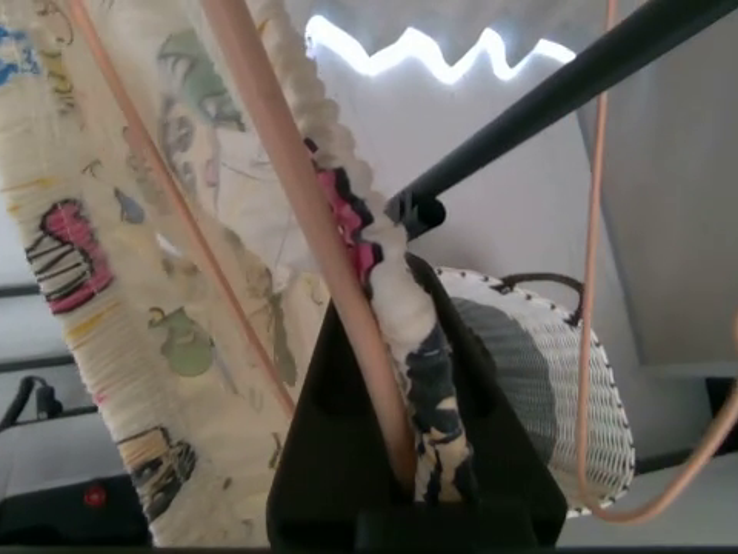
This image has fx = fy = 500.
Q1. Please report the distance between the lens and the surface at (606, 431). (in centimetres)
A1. 83.1 cm

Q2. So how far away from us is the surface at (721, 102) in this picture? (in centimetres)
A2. 112.0 cm

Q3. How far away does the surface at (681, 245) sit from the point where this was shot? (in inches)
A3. 48.5 in

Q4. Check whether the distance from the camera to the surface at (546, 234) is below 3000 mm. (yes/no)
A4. yes

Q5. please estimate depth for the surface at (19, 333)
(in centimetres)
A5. 93.7 cm

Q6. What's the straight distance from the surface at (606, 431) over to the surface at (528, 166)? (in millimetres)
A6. 739 mm

